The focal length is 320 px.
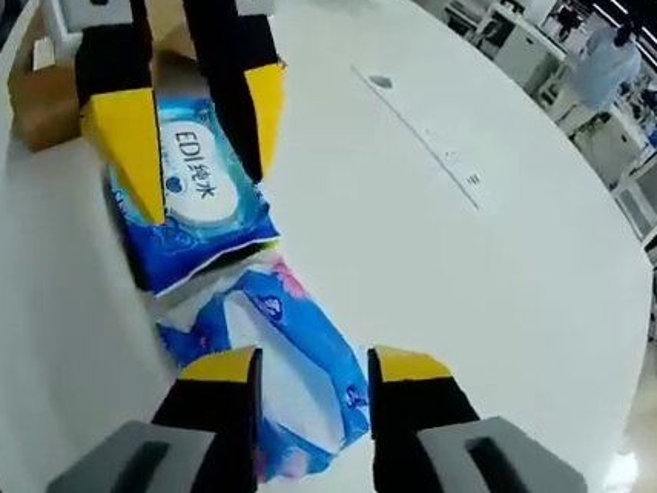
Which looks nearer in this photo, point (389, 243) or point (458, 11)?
point (389, 243)

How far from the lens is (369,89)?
0.434 metres

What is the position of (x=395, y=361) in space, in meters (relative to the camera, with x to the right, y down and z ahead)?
(0.022, 0.038, 0.101)

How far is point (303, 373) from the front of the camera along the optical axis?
16.9 centimetres

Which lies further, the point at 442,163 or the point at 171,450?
the point at 442,163

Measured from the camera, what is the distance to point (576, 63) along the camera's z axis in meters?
1.668

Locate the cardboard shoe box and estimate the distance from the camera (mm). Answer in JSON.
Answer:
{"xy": [49, 99], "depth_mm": 189}

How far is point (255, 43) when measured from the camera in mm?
107

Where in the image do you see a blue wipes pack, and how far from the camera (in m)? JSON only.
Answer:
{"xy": [191, 201], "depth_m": 0.218}

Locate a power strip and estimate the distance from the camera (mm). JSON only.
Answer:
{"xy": [424, 132], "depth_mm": 421}

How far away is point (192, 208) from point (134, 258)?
6.6 centimetres

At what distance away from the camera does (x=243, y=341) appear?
0.167 metres

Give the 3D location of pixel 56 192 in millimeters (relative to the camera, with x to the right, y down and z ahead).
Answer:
(-248, -40, 215)

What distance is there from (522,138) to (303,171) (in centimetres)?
49.5

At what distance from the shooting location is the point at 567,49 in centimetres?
301.1

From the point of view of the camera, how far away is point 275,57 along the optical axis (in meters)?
0.116

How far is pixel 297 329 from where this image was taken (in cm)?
18.6

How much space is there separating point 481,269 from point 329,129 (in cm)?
23.6

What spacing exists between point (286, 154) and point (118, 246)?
187mm

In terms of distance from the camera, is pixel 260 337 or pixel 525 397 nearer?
pixel 260 337
